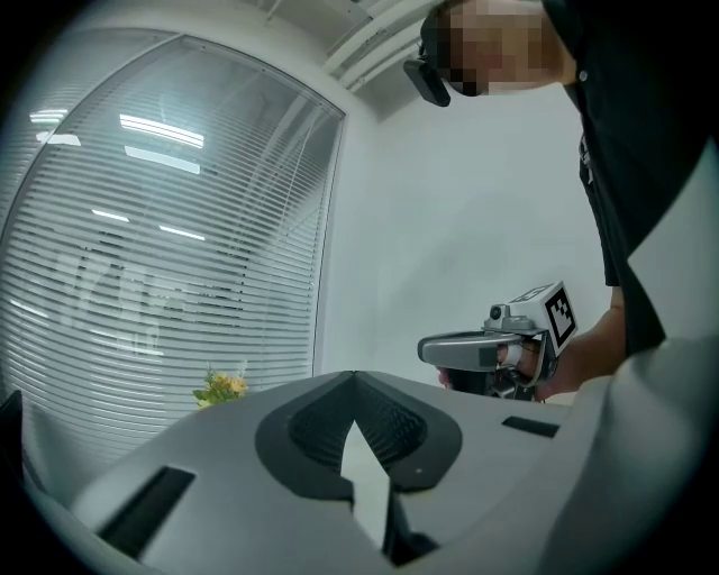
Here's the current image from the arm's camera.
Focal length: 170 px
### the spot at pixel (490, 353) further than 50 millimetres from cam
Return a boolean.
True

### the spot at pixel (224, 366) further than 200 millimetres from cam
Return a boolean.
True

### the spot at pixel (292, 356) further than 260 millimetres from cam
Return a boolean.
True

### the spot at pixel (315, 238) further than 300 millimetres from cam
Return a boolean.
True

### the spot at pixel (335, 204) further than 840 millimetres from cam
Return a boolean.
False

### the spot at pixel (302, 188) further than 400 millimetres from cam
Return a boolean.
True

